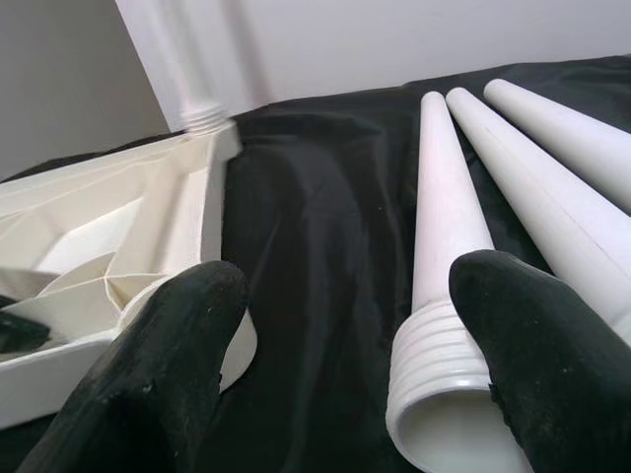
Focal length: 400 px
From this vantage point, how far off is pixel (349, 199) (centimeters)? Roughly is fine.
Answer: Roughly 27 centimeters.
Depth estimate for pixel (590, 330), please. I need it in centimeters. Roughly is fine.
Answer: Roughly 6 centimeters.
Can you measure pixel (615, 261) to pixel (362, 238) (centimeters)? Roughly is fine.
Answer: Roughly 12 centimeters.
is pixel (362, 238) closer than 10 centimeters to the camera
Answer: No.
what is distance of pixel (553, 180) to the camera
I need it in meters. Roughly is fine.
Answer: Roughly 0.18 meters.
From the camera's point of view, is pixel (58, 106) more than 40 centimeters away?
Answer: Yes.
